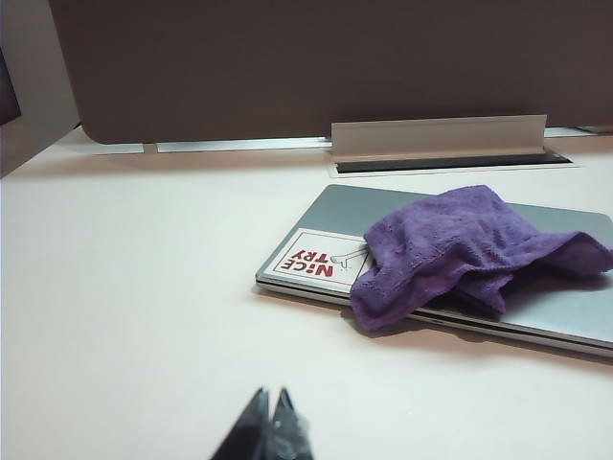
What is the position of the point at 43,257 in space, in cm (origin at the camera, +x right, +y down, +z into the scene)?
(-29.0, 2.8, 46.7)

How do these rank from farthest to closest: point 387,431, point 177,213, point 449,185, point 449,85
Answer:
point 449,85
point 449,185
point 177,213
point 387,431

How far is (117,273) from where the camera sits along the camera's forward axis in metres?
0.437

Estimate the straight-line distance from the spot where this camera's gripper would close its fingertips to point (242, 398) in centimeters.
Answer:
21.9

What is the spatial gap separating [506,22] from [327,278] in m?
0.578

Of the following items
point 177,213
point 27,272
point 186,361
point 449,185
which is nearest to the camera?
point 186,361

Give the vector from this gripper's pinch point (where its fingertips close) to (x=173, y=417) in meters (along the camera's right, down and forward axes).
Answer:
(-0.082, 0.083, 0.189)

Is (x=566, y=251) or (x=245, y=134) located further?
(x=245, y=134)

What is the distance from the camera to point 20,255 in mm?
473

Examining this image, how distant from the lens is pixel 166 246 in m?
0.484

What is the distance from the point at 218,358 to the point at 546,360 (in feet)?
0.799

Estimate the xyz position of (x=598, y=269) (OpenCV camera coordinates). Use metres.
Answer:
(0.240, 0.033, 0.370)

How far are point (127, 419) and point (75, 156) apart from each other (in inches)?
25.47

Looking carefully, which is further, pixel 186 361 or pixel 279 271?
pixel 279 271

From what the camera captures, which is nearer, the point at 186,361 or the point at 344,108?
the point at 186,361

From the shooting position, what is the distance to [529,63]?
2.441 feet

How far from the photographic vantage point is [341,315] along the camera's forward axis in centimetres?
37.2

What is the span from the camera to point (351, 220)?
0.488 meters

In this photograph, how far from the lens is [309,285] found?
0.378 m

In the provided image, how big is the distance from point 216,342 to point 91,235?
262 mm

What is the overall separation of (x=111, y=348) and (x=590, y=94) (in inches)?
33.75

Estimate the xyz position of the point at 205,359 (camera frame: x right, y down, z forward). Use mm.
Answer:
(-82, 97, 329)

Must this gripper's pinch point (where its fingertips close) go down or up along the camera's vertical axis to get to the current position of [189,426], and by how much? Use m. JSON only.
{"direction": "down", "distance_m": 0.086}

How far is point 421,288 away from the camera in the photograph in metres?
0.337

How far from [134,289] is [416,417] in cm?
27.6

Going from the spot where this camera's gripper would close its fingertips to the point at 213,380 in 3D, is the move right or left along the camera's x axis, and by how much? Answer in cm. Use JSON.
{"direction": "left", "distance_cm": 6.3}

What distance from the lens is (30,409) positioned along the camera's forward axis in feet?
0.955
